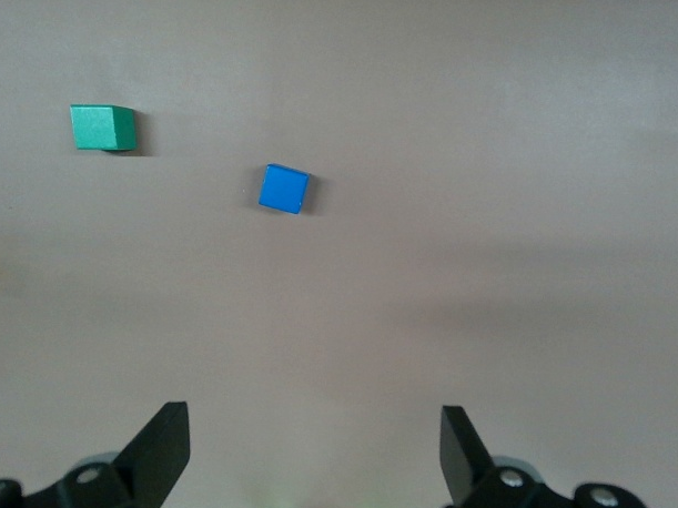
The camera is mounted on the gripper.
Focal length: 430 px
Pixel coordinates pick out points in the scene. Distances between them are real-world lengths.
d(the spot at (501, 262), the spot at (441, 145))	17.8 centimeters.
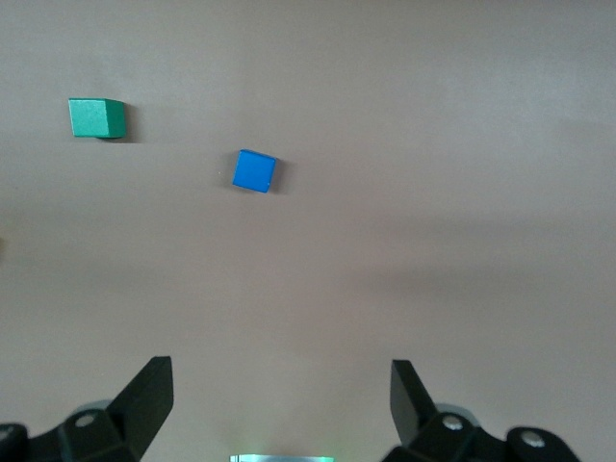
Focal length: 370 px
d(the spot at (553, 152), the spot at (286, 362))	53.6 centimeters.
